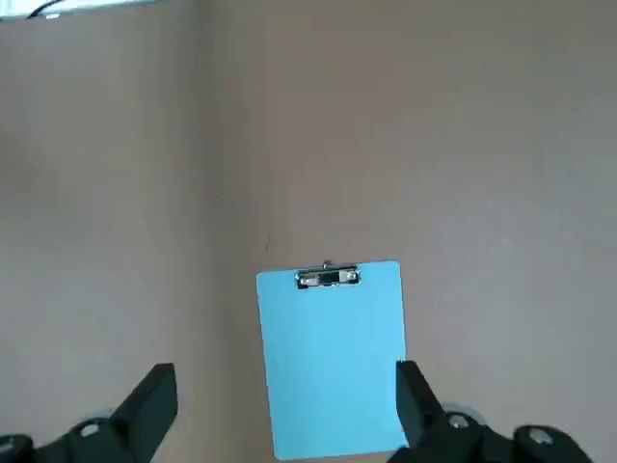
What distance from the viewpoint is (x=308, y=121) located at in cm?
56.1

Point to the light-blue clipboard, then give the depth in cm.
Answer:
[334, 367], 58.7 cm

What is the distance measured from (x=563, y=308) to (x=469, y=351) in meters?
0.16

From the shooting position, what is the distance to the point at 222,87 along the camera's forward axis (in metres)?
0.56

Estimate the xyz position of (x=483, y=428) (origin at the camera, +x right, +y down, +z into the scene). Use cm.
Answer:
(4.4, 5.0, 9.4)

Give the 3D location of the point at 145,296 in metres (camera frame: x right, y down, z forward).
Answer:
(-0.256, 0.099, 0.578)

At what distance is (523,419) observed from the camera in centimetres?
58.2

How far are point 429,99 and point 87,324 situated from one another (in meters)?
0.63

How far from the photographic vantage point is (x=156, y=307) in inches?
22.78

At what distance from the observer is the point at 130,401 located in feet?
0.36

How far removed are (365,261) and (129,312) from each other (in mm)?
376

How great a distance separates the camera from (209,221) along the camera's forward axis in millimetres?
571

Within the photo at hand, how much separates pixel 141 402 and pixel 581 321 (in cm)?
66.9

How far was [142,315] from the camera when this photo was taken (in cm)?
57.9

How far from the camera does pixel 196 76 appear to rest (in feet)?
1.83
